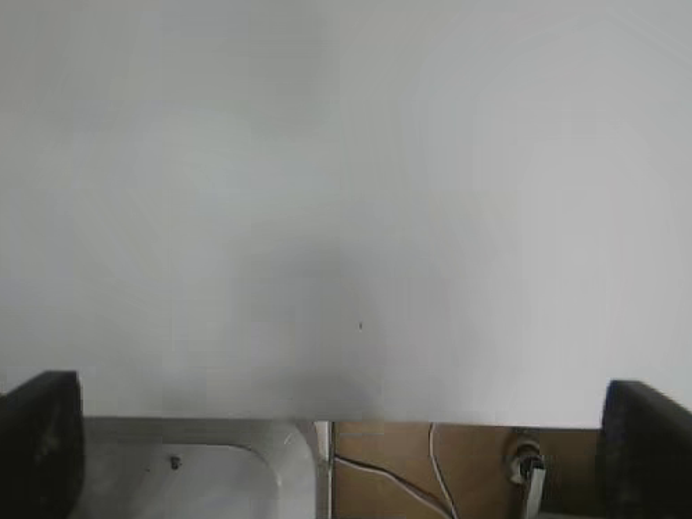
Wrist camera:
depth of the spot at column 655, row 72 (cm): 28
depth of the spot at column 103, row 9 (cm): 28
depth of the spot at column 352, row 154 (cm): 29
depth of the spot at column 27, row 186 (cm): 31
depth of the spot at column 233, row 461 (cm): 39
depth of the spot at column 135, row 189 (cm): 30
